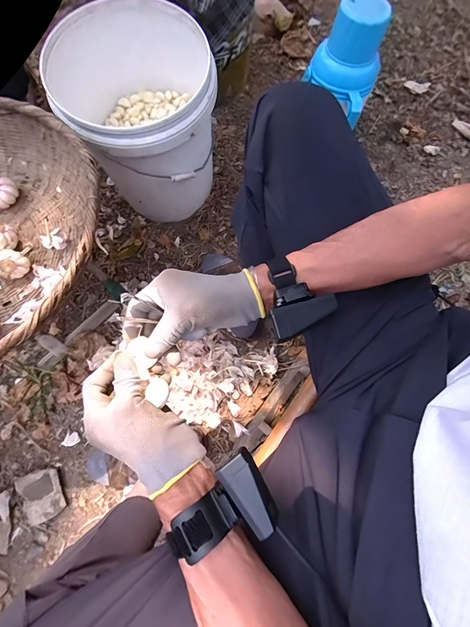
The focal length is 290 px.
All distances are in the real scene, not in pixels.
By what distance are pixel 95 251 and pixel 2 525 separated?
2.165ft

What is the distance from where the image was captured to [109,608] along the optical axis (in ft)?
0.909

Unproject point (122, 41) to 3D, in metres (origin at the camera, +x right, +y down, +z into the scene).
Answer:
(-0.245, -0.596, 0.611)

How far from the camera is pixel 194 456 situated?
0.298m

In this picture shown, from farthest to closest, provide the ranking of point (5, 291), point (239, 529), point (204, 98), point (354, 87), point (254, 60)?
point (254, 60)
point (354, 87)
point (204, 98)
point (5, 291)
point (239, 529)

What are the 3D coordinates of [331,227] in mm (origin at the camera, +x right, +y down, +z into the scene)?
(120, -108, 359)

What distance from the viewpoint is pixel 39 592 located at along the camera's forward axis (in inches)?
11.98

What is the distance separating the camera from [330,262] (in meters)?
0.302

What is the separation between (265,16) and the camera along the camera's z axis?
38.52 inches

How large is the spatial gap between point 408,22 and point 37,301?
1.800 meters

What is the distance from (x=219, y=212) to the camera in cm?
86.1

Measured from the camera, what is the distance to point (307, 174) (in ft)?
1.145

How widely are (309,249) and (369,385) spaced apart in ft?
0.559

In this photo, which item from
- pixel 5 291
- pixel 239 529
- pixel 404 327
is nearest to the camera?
pixel 239 529

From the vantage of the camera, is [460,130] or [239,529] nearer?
[239,529]

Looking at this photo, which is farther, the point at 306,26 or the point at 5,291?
the point at 306,26

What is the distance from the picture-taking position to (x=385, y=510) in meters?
0.269

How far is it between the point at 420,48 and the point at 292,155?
1.393 meters

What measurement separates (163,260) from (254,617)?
733 mm

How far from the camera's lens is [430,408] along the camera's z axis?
26.8cm

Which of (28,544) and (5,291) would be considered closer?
(5,291)

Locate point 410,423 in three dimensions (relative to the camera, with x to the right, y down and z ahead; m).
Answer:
(0.163, 0.100, 0.277)

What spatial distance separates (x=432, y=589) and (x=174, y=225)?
85.4cm
